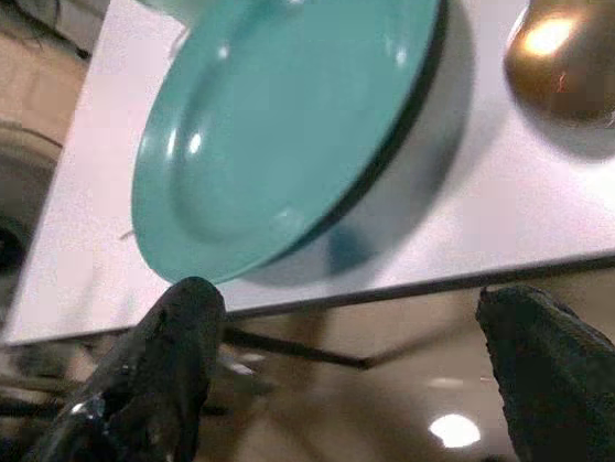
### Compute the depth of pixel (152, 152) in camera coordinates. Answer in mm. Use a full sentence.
Looking through the camera, pixel (152, 152) is about 297 millimeters away.

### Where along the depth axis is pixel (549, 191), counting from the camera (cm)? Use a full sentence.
In camera coordinates, pixel (549, 191) has a depth of 15.1 centimeters.

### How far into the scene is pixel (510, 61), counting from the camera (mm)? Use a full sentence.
The z-distance from the camera to pixel (510, 61) is 143 millimeters.

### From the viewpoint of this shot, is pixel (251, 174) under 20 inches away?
Yep.

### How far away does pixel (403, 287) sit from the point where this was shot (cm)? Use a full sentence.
Pixel (403, 287) lies at roughly 18.1 centimeters from the camera.

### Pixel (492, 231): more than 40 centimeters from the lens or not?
Nope.

